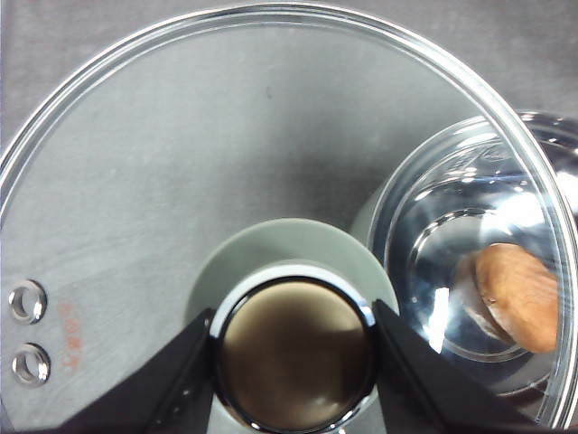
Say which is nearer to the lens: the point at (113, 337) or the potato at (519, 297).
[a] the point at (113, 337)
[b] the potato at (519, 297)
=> [b] the potato at (519, 297)
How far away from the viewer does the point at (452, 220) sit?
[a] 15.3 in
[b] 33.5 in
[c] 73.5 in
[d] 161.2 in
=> [a] 15.3 in
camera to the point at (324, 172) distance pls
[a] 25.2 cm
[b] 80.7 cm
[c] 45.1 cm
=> [c] 45.1 cm
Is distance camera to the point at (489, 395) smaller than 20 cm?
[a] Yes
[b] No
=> [a] Yes
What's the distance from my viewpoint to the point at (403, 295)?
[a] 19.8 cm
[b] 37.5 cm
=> [b] 37.5 cm
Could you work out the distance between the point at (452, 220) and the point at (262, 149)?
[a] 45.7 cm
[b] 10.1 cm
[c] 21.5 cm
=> [c] 21.5 cm
